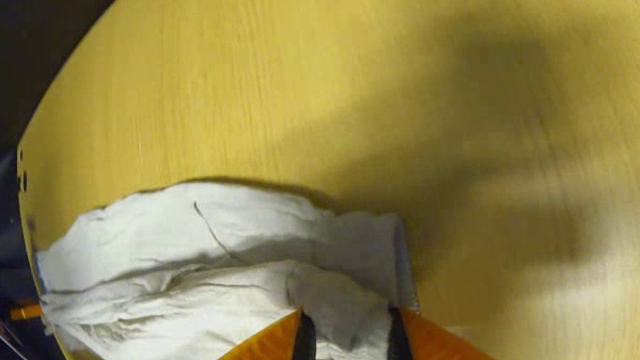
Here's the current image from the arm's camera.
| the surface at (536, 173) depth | 154 mm. |
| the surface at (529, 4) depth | 150 mm. |
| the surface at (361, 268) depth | 185 mm. |
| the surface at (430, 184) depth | 182 mm. |
